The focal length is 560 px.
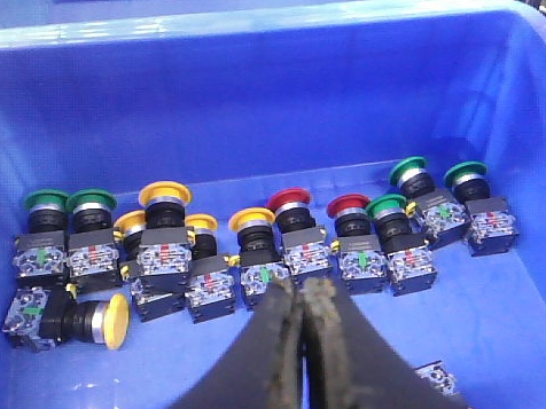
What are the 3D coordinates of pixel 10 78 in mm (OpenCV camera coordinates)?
(-178, -86, 393)

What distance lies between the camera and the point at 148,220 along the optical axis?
0.424m

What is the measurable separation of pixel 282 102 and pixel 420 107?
124 millimetres

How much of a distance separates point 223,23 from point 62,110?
13.5 cm

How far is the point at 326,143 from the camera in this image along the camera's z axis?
0.498 metres

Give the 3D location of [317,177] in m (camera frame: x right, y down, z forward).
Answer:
(0.041, -0.026, 0.519)

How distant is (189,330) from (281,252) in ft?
0.298

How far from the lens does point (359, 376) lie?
0.076m

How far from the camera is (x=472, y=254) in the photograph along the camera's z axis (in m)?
0.465

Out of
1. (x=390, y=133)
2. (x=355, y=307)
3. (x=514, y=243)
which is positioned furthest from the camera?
(x=390, y=133)

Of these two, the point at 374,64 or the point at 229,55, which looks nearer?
the point at 229,55

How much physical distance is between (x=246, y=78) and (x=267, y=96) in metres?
0.026

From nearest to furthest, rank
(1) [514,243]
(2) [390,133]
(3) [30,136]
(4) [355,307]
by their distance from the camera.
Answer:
1. (4) [355,307]
2. (3) [30,136]
3. (1) [514,243]
4. (2) [390,133]

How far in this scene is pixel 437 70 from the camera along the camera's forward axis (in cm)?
45.3

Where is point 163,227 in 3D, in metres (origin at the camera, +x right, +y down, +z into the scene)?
(-0.080, 0.017, 0.418)

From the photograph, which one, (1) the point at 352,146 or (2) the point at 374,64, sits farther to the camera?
(1) the point at 352,146

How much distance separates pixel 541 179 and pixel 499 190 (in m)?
0.064

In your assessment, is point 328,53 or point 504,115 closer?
point 328,53

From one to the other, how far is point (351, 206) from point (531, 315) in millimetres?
162

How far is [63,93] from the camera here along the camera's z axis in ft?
1.345

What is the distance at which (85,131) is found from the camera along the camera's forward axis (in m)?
0.439

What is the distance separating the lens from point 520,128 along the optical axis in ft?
1.431

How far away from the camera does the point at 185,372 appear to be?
1.330 ft
